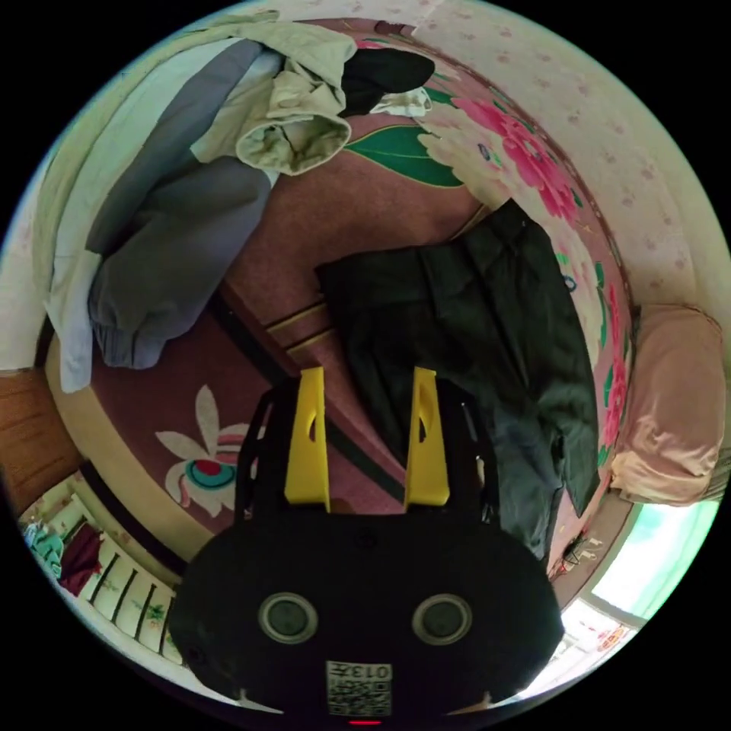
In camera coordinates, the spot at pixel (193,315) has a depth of 5 inches.
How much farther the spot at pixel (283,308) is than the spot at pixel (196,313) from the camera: 2 inches.
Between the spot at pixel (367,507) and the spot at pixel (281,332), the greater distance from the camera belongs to the spot at pixel (367,507).
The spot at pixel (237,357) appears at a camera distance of 7 inches.
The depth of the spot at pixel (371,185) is 8 inches.
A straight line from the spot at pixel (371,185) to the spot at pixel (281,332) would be 8 inches long.
